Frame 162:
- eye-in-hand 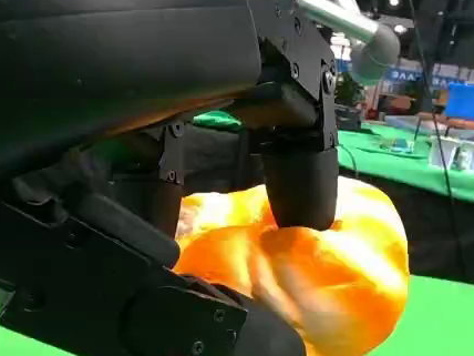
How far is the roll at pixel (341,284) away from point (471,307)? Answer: 39.5 centimeters
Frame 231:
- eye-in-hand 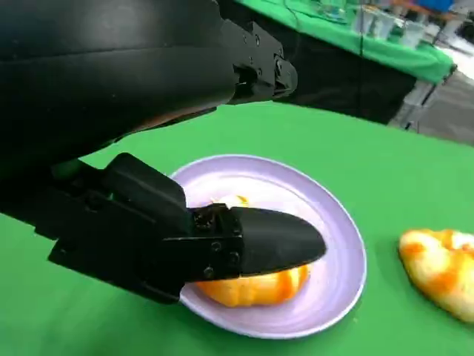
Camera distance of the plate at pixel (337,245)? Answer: 28.2 centimeters
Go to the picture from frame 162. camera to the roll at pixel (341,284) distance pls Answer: 13.5 centimeters
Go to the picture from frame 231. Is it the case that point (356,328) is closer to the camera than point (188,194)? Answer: yes
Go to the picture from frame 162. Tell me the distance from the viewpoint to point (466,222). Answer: 81.0 centimeters
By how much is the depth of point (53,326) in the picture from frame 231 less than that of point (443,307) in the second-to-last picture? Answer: 25.3 centimeters
